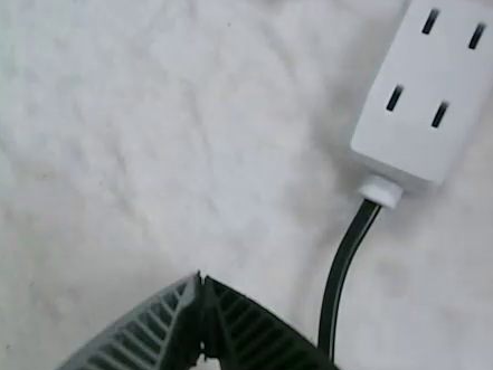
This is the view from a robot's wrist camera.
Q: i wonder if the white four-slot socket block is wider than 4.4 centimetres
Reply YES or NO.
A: NO
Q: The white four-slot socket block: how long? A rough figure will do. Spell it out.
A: Five centimetres
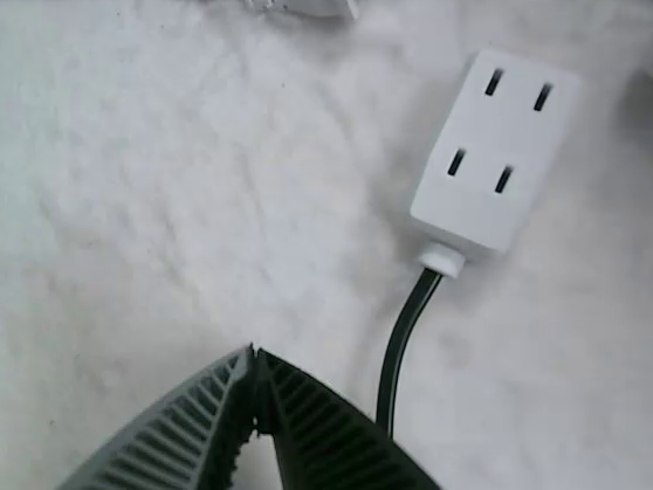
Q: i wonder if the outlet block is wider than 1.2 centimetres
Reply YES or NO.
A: YES
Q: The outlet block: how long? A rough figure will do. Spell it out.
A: Four centimetres
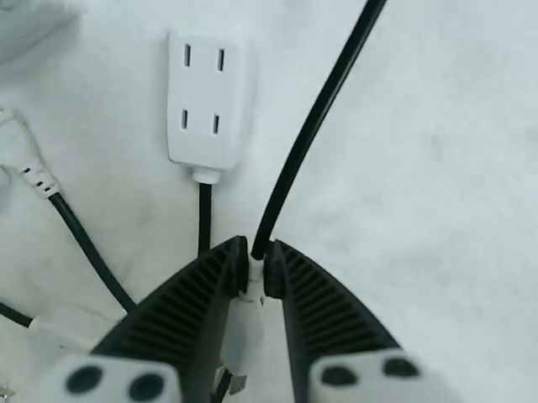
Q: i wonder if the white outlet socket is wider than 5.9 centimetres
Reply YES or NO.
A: NO
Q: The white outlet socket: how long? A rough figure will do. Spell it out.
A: Six centimetres
